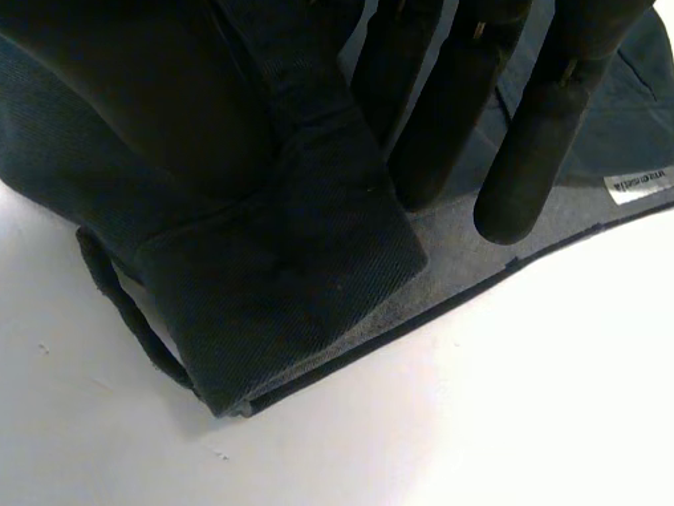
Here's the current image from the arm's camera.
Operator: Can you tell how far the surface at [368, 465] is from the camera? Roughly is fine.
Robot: 15 cm
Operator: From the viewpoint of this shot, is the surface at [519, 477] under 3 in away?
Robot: no
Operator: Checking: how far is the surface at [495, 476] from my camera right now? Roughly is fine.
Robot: 17 cm
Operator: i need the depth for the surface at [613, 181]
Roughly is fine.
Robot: 28 cm
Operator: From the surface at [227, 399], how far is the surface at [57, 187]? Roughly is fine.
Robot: 7 cm
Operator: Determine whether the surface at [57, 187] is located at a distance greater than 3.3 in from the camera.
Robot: yes
